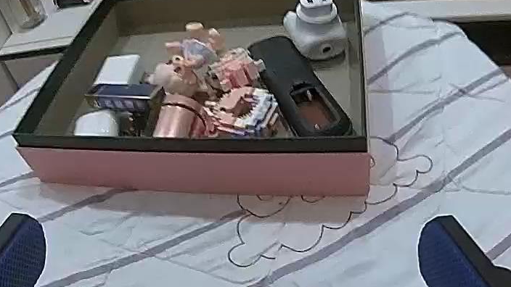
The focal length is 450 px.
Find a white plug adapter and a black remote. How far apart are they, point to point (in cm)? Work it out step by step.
White plug adapter: pixel (317, 26), depth ≈ 40.2 cm
Black remote: pixel (300, 85), depth ≈ 37.7 cm
Gap in the image plane ≈ 5.8 cm
Depth gap = 40.2 - 37.7 = 2.5 cm
Straight-line distance = √(gap in the image plane² + depth gap²) = √(5.8² + 2.5²) = 6.3 cm
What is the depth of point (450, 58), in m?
0.385
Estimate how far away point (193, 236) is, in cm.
30.9
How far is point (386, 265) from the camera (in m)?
0.258
